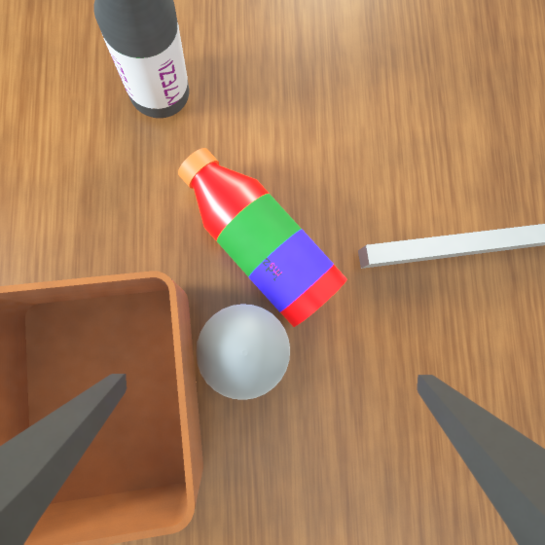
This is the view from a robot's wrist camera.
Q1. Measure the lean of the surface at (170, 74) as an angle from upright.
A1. 0°

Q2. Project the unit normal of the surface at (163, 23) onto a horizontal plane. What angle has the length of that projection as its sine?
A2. 64°

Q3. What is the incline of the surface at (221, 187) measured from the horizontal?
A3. 27°

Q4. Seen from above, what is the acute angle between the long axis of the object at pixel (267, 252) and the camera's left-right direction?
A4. 48°

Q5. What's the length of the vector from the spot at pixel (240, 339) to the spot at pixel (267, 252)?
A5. 63 mm

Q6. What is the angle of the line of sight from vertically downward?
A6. 10°

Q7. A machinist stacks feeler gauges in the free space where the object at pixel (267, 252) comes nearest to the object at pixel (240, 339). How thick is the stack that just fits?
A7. 6 mm

